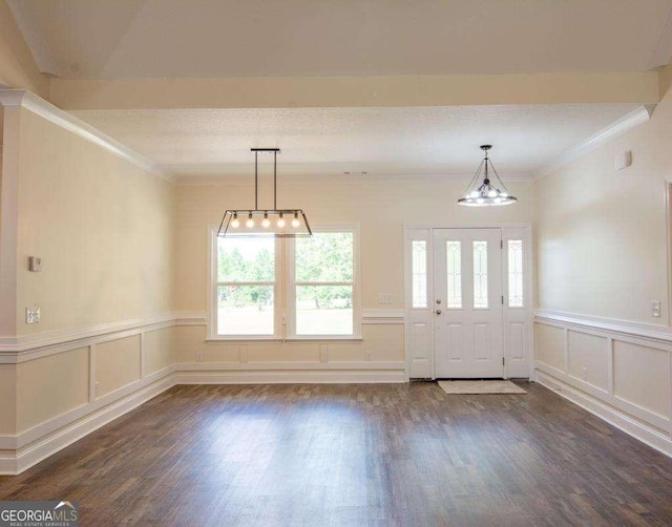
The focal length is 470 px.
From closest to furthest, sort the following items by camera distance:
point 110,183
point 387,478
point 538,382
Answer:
1. point 387,478
2. point 110,183
3. point 538,382

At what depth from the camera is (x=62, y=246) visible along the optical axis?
3953mm

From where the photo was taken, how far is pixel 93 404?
4398 millimetres

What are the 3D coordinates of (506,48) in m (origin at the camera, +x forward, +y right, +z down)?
(3.56, 1.30, -1.64)

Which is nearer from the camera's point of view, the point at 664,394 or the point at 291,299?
the point at 664,394

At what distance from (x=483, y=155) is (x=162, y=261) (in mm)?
4198

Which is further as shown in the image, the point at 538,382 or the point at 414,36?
the point at 538,382

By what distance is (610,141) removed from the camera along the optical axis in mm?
4504

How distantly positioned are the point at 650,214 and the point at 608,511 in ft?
7.87

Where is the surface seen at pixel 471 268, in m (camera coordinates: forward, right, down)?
(6.43, 1.87, 0.07)

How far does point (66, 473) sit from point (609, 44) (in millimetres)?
5132

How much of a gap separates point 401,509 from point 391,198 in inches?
172

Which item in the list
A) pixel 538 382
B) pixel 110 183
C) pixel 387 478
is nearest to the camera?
pixel 387 478

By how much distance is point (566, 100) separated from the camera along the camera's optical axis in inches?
147

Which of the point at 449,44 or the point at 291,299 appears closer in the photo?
the point at 449,44

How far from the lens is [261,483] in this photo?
320cm

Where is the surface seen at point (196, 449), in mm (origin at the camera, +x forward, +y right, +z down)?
(3867, -1152, 1543)

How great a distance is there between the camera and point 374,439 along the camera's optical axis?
4.07m

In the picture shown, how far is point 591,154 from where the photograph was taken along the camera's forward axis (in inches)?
191

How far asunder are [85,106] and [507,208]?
515 cm

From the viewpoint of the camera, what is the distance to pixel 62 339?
391 cm

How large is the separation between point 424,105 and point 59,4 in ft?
9.17

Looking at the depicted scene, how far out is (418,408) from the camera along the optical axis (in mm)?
5023
